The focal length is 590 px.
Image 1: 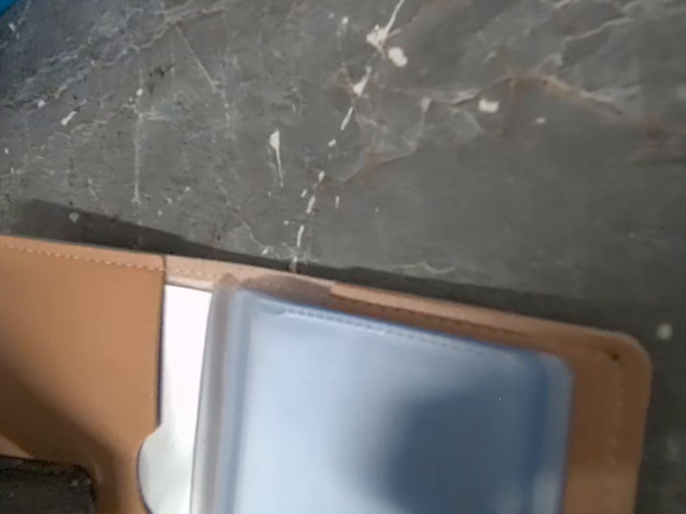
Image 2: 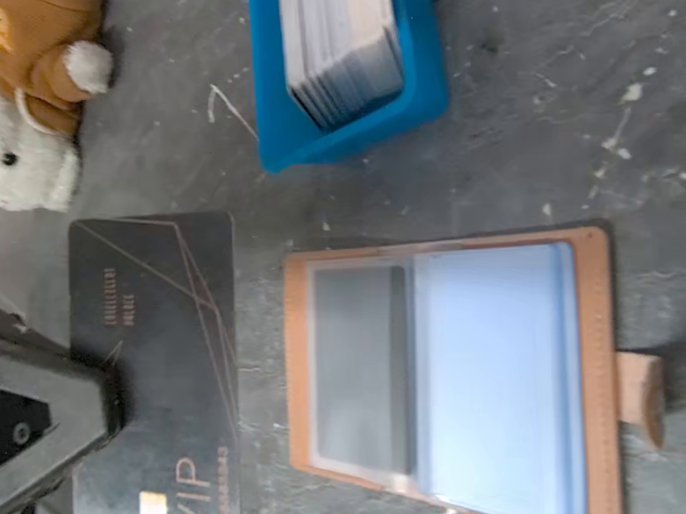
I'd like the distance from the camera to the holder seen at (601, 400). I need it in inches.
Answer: 8.3 in
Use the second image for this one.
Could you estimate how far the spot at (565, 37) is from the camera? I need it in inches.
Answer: 9.1 in
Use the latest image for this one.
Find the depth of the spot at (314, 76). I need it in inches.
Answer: 10.2 in
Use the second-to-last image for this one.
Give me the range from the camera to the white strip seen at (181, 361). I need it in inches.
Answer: 5.5 in
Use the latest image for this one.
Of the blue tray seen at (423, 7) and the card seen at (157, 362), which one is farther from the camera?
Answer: the blue tray
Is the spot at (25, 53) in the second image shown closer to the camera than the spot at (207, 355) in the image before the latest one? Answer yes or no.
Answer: no
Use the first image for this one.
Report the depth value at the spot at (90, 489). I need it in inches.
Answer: 5.8 in
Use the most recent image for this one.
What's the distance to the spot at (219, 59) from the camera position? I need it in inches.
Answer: 15.5 in
